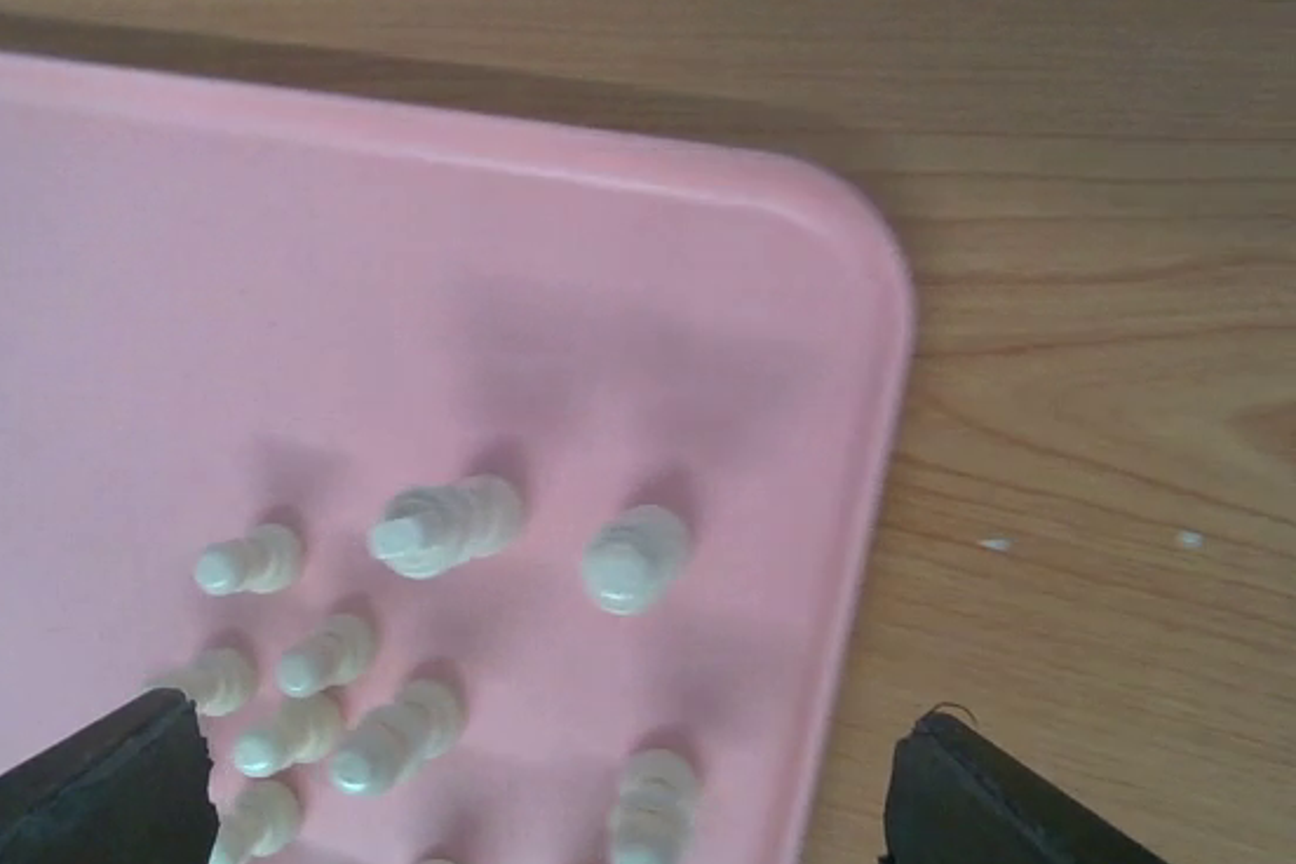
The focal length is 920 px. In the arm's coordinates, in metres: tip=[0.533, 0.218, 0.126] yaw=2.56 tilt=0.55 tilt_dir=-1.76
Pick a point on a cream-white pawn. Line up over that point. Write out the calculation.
Cream-white pawn: pixel (339, 653)
Where the gripper would land: (671, 611)
Gap right in the image ≈ -0.077 m
Gap up in the image ≈ -0.012 m
Image right, in the arm's axes = (cos(yaw), sin(yaw)) = (cos(2.56), sin(2.56)) = (-0.836, 0.549)
Image up, in the arm's axes = (-sin(yaw), cos(yaw)) = (-0.549, -0.836)
Move = gap right · image right + gap up · image up = -0.077 · (-0.836, 0.549) + (-0.012) · (-0.549, -0.836) = (0.071, -0.032) m
New position = tip + move = (0.533, 0.218) + (0.071, -0.032) = (0.604, 0.186) m
Length of the move = √(0.071² + (-0.032)²) = 0.078 m
Lined up before the move (within 0.02 m)? 0.078 ≥ 0.02, so no
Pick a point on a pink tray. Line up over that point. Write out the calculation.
Pink tray: pixel (125, 313)
Where the gripper would land: (671, 611)
Gap right in the image ≈ -0.137 m
Gap up in the image ≈ 0.069 m
Image right, in the arm's axes = (cos(yaw), sin(yaw)) = (cos(2.56), sin(2.56)) = (-0.836, 0.549)
Image up, in the arm's axes = (-sin(yaw), cos(yaw)) = (-0.549, -0.836)
Move = gap right · image right + gap up · image up = -0.137 · (-0.836, 0.549) + 0.069 · (-0.549, -0.836) = (0.077, -0.133) m
New position = tip + move = (0.533, 0.218) + (0.077, -0.133) = (0.610, 0.085) m
Length of the move = √(0.077² + (-0.133)²) = 0.154 m
Lined up before the move (within 0.02 m)? 0.154 ≥ 0.02, so no
